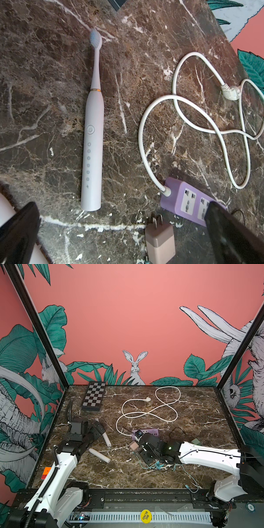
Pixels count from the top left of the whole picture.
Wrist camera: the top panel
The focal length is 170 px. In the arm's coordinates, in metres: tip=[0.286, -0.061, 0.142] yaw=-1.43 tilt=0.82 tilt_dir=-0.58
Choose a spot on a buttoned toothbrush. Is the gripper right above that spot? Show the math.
Buttoned toothbrush: pixel (92, 151)
Where the gripper would land: (57, 171)
Offset right in the image ~ 0.034 m
Offset up in the image ~ 0.021 m
Image right, in the arm's axes = (cos(yaw), sin(yaw)) = (cos(-1.43), sin(-1.43)) = (0.140, -0.990)
Image up, in the arm's axes = (-sin(yaw), cos(yaw)) = (0.990, 0.140)
Move = offset right * image right + offset up * image up = 0.034 * (0.140, -0.990) + 0.021 * (0.990, 0.140) = (0.026, -0.031) m
New position = tip + move = (0.286, -0.061) + (0.026, -0.031) = (0.312, -0.092) m
Length of the move = sqrt(0.026**2 + (-0.031)**2) = 0.040 m
Lined up (within 0.02 m)? 0.040 >= 0.02, so no
